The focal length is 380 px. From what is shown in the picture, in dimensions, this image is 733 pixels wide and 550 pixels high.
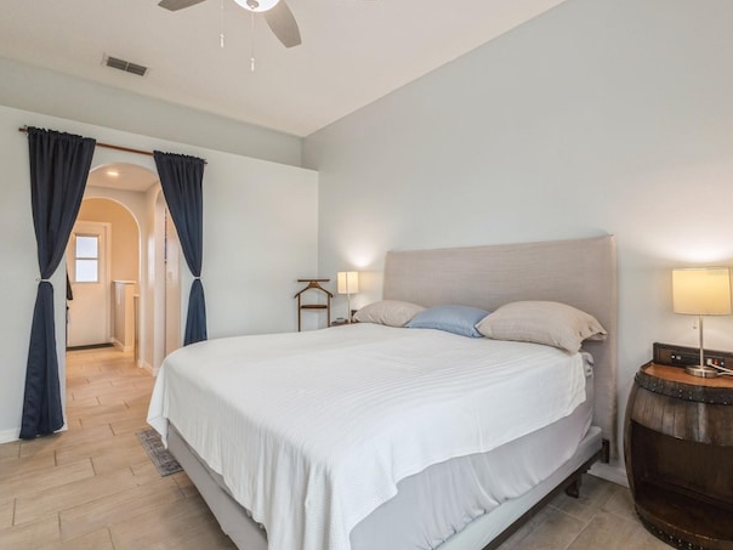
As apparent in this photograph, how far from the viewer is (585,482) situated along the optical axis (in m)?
2.42

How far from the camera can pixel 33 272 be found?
10.1 feet

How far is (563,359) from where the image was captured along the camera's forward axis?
6.78 feet

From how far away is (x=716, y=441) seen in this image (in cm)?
169

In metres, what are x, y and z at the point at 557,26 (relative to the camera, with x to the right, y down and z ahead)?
(1.36, -1.78, 2.70)

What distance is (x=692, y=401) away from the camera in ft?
5.75

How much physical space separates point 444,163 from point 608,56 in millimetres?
1384

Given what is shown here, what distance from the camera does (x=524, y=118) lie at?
2896 millimetres

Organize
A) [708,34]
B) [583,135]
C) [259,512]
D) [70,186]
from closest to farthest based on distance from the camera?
[259,512] < [708,34] < [583,135] < [70,186]

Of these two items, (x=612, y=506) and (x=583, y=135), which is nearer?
(x=612, y=506)

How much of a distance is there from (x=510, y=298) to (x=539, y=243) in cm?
46

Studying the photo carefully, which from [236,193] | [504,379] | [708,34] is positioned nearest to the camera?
[504,379]

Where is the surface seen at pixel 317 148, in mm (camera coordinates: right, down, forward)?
(-669, -1720, 5144)

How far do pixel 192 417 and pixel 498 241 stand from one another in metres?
2.48

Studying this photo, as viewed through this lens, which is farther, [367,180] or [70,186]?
[367,180]

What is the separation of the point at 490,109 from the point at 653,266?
1693 mm

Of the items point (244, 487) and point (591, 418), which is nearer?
point (244, 487)

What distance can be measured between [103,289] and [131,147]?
4.11 m

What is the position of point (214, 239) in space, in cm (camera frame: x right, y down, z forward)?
(-169, -39, 421)

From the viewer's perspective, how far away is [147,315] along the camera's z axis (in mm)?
5113

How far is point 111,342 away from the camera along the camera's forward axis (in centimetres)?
667

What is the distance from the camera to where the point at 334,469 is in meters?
1.03

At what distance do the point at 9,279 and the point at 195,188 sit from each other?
1708mm
